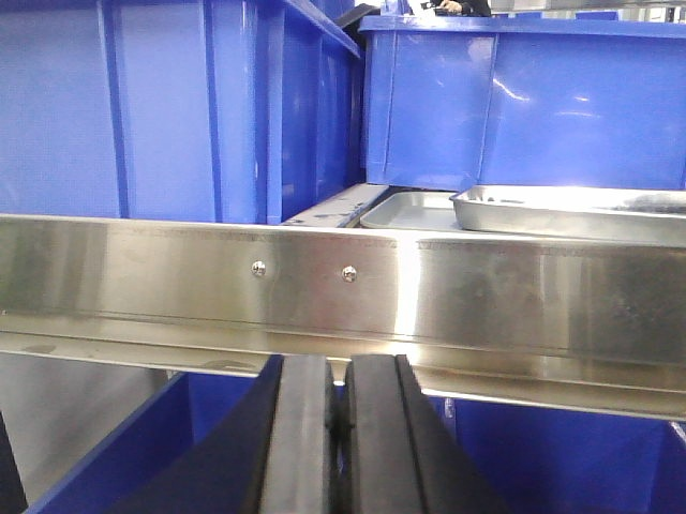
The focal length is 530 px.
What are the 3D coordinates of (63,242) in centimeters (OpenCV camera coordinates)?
(-16.7, 0.6, 33.4)

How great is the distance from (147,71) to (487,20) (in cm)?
34.0

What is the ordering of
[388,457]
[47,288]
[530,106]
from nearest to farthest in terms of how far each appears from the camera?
1. [388,457]
2. [47,288]
3. [530,106]

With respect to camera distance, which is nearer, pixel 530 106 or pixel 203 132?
pixel 203 132

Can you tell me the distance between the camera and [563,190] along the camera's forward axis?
1.807 ft

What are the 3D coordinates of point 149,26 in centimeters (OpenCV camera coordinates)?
(-11.7, -13.4, 34.4)

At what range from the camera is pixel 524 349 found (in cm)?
29.1

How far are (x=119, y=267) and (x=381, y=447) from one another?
28.7 centimetres

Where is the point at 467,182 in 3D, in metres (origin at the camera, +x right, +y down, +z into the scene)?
(0.152, -0.057, 0.587)

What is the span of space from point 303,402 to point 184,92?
0.973ft

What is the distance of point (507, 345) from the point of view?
292 mm

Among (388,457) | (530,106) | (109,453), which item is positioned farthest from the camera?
(109,453)

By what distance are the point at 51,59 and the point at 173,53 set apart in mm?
90

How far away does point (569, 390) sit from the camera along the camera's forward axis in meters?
0.290

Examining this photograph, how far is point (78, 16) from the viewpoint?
1.147 ft

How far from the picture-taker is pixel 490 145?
57.0cm

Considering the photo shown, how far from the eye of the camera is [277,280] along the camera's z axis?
316 millimetres

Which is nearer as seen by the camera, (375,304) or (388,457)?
(388,457)

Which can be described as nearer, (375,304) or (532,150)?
(375,304)

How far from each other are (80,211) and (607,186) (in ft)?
1.640

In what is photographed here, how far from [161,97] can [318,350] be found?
19.6 centimetres

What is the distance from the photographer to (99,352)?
344mm

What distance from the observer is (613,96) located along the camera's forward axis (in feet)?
1.736
